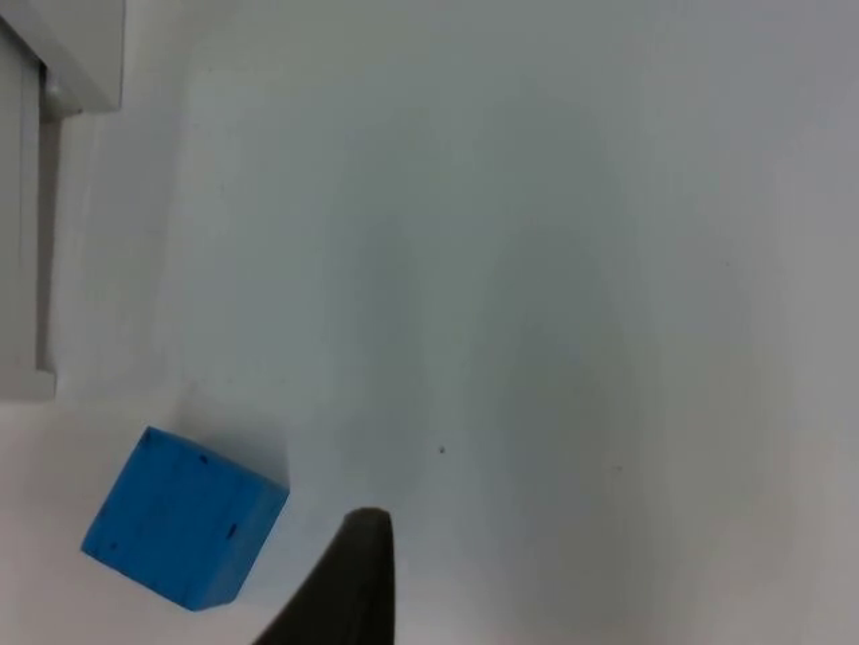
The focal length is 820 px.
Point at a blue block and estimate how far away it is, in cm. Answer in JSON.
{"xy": [183, 523], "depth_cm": 29.5}
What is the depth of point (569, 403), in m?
0.345
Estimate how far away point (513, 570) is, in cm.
33.0
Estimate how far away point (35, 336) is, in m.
0.361
